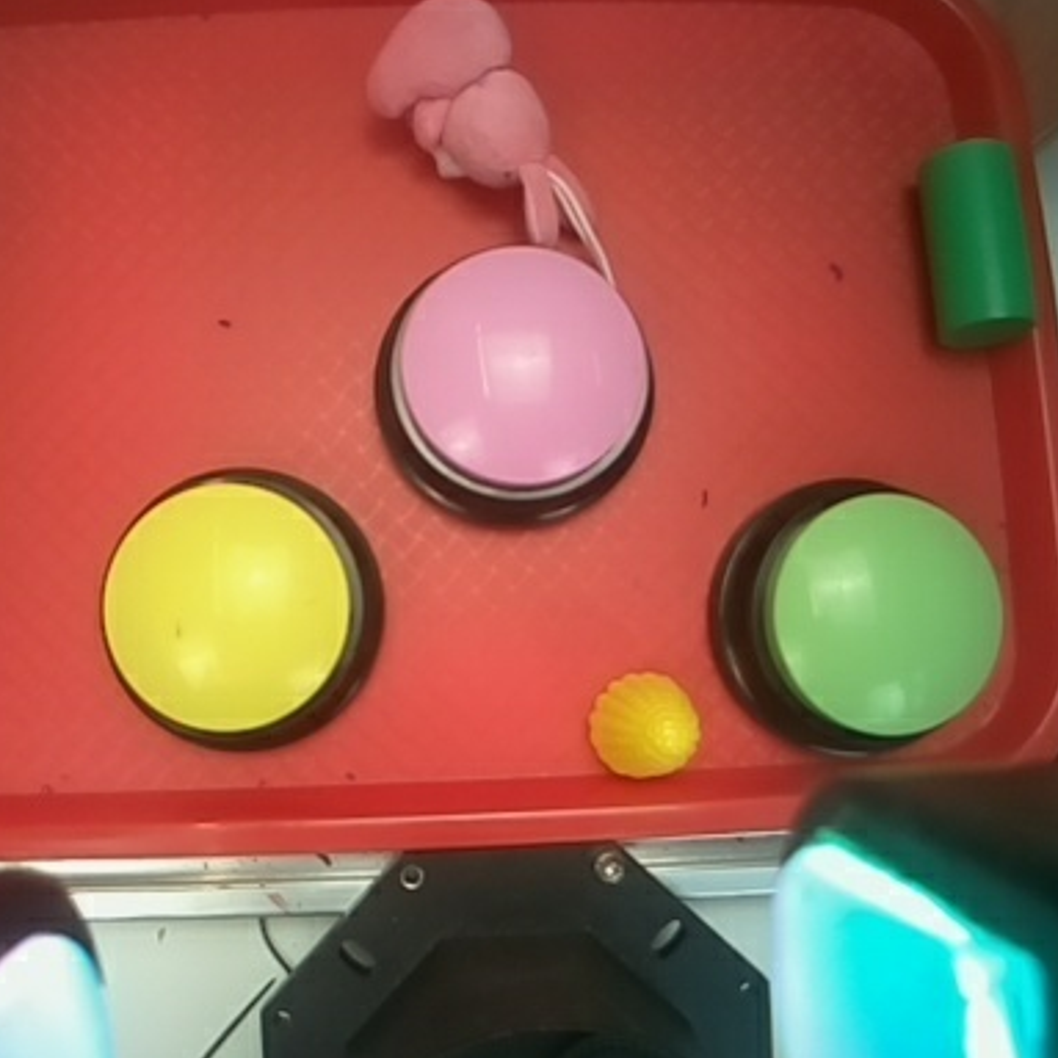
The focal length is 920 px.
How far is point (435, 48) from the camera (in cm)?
26.4
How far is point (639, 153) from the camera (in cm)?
30.5
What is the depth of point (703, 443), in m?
0.297
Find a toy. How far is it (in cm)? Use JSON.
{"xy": [465, 100], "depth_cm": 26.6}
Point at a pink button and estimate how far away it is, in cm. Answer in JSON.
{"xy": [517, 379], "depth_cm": 26.5}
